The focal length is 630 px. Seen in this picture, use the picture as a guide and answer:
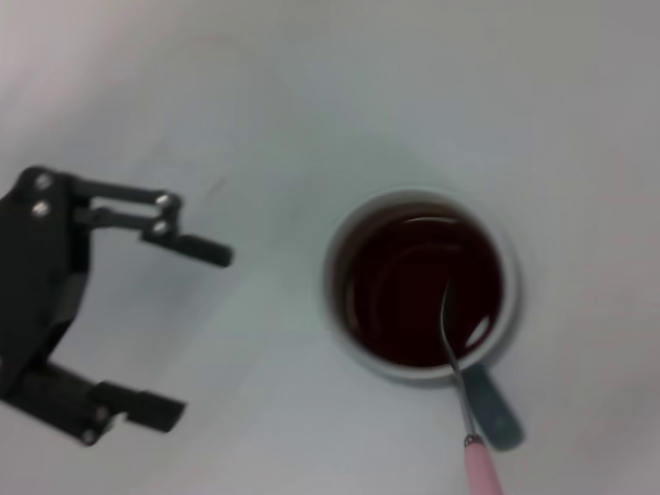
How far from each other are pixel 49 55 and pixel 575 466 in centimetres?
39.3

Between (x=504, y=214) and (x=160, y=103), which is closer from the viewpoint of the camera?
(x=504, y=214)

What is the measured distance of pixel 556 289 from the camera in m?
0.326

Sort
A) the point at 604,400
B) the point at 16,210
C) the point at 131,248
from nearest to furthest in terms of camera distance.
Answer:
the point at 16,210, the point at 604,400, the point at 131,248

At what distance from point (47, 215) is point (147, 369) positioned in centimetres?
16.8

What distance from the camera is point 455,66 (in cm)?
35.7

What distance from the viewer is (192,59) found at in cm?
39.4

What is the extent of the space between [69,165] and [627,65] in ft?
1.077

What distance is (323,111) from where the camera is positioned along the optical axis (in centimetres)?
37.0

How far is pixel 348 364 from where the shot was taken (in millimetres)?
342

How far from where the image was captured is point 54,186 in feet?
0.721

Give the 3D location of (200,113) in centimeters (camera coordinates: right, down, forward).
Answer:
(-7.8, -8.1, 38.7)

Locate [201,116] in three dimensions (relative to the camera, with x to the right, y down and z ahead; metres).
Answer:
(-0.077, -0.079, 0.386)

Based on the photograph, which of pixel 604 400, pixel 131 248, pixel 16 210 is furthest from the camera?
pixel 131 248

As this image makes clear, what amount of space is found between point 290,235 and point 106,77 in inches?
6.32

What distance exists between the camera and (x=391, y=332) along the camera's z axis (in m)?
0.333

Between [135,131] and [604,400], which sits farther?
[135,131]

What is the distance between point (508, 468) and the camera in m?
0.317

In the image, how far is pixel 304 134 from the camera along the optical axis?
37.0cm

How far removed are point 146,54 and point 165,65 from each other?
16mm

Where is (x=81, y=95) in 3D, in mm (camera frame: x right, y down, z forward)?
(-157, -96, 406)

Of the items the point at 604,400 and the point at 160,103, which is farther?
the point at 160,103

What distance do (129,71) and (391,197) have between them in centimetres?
18.8
